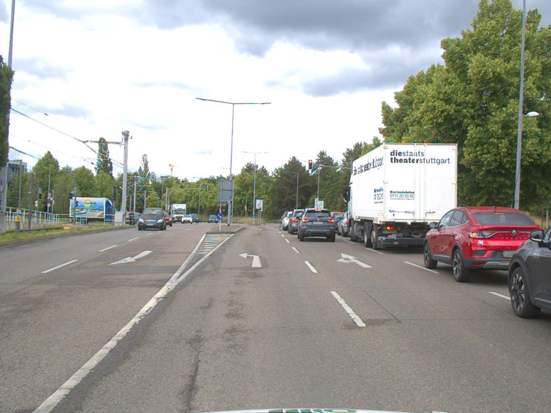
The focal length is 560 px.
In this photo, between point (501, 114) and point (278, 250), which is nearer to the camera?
point (278, 250)

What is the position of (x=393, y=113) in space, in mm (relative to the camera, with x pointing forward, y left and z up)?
(46077, -9782, 7353)

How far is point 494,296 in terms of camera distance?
9730 millimetres

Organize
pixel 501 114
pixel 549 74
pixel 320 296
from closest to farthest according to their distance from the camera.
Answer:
pixel 320 296 < pixel 501 114 < pixel 549 74

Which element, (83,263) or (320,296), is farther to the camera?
(83,263)

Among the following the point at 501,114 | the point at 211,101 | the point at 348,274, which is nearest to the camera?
the point at 348,274

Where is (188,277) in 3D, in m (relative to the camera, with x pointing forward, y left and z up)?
(11.87, 1.86, -1.45)

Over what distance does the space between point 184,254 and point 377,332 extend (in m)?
12.0

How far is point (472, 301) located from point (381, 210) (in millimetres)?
10586

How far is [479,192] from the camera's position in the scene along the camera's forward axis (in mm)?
29204

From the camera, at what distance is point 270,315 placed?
7826 millimetres

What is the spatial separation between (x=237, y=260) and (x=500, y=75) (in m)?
17.8

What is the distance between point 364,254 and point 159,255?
669 centimetres

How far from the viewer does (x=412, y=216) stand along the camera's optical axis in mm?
19120

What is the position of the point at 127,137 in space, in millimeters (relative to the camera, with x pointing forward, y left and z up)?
(49136, 13072, 5795)

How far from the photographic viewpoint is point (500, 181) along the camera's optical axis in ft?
88.1

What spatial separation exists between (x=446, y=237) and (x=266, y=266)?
178 inches

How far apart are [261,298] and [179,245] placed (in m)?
13.6

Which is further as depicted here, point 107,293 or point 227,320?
point 107,293

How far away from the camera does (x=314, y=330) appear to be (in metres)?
7.12

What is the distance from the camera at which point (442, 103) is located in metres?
27.5

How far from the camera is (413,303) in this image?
8.86 meters

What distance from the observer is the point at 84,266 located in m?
14.0
